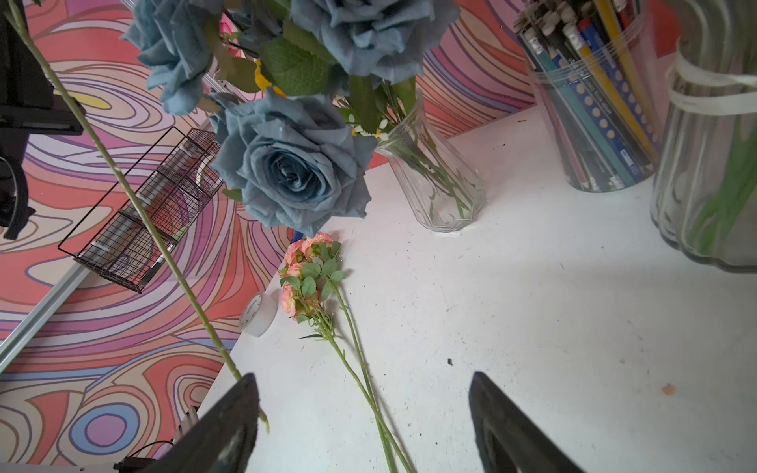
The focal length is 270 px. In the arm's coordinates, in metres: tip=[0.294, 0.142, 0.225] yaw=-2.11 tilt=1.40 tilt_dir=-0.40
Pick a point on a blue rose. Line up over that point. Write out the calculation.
Blue rose: pixel (295, 160)
Going straight down, the gripper lands: below the picture
Gap right in the picture ≈ -0.015 m
Gap up in the picture ≈ 0.109 m
Picture right, in the arm's axes = (cos(yaw), sin(yaw)) = (cos(-2.11), sin(-2.11)) = (-0.513, -0.858)
Picture up, in the arm's axes = (-sin(yaw), cos(yaw)) = (0.858, -0.513)
Move = gap right × picture right + gap up × picture up = -0.015 × (-0.513, -0.858) + 0.109 × (0.858, -0.513) = (0.101, -0.043) m
Target = tip + move = (0.294, 0.142) + (0.101, -0.043) = (0.395, 0.099) m
Length of the move = √(0.101² + (-0.043)²) = 0.110 m
Lined up already (within 0.02 m)? 0.110 ≥ 0.02, so no
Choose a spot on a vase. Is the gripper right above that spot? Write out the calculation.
Vase: pixel (442, 186)
Going straight down, the gripper lands: below the picture
Gap right in the picture ≈ 0.029 m
Gap up in the picture ≈ 0.282 m
Picture right, in the arm's axes = (cos(yaw), sin(yaw)) = (cos(-2.11), sin(-2.11)) = (-0.513, -0.858)
Picture up, in the arm's axes = (-sin(yaw), cos(yaw)) = (0.858, -0.513)
Move = gap right × picture right + gap up × picture up = 0.029 × (-0.513, -0.858) + 0.282 × (0.858, -0.513) = (0.227, -0.170) m
Target = tip + move = (0.294, 0.142) + (0.227, -0.170) = (0.521, -0.028) m
Length of the move = √(0.227² + (-0.170)²) = 0.284 m
Lined up (within 0.02 m)? 0.284 ≥ 0.02, so no
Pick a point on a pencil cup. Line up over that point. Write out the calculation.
Pencil cup: pixel (592, 94)
Going straight down, the gripper lands: below the picture
Gap right in the picture ≈ 0.179 m
Gap up in the picture ≈ 0.211 m
Picture right, in the arm's axes = (cos(yaw), sin(yaw)) = (cos(-2.11), sin(-2.11)) = (-0.513, -0.858)
Picture up, in the arm's axes = (-sin(yaw), cos(yaw)) = (0.858, -0.513)
Move = gap right × picture right + gap up × picture up = 0.179 × (-0.513, -0.858) + 0.211 × (0.858, -0.513) = (0.089, -0.262) m
Target = tip + move = (0.294, 0.142) + (0.089, -0.262) = (0.383, -0.120) m
Length of the move = √(0.089² + (-0.262)²) = 0.277 m
Lined up already (within 0.02 m)? 0.277 ≥ 0.02, so no
